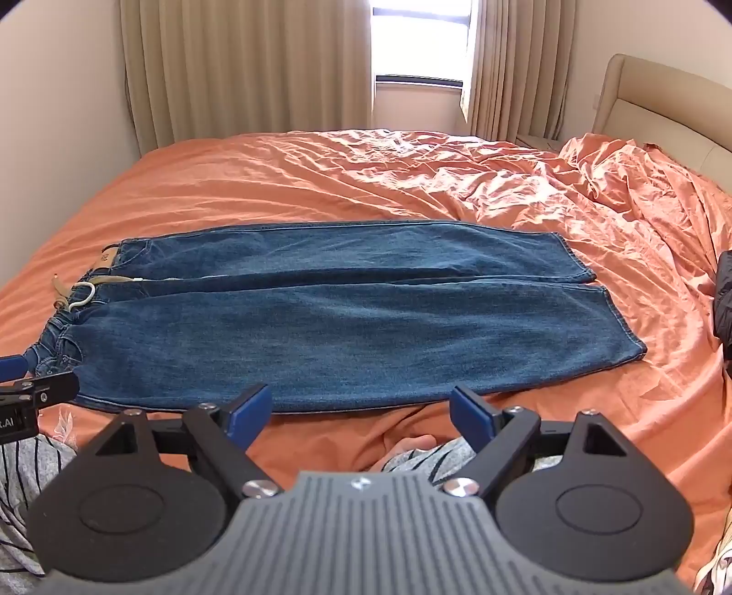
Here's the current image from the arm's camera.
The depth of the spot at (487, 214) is 66.7 centimeters.
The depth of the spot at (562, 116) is 156.6 centimeters.
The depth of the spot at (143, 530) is 3.8 centimeters.
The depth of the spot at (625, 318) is 45.1 centimeters.
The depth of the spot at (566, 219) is 68.4 centimeters.
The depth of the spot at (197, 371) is 36.3 centimeters.
